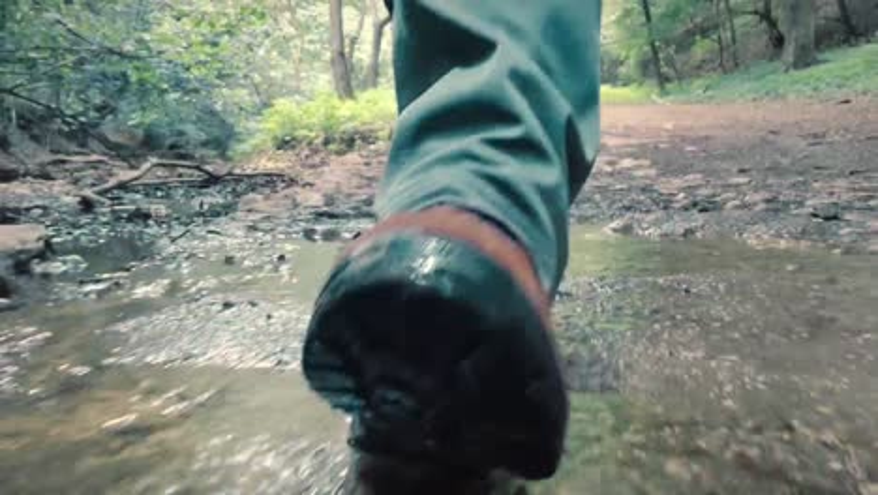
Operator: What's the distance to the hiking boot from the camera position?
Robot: 51.8 centimeters
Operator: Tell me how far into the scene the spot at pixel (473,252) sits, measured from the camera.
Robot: 52.4 centimeters
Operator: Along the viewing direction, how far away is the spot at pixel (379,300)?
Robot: 51.9 centimeters
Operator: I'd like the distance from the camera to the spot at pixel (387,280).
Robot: 51.7 centimeters
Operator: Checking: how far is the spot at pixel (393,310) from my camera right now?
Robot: 51.9 centimeters
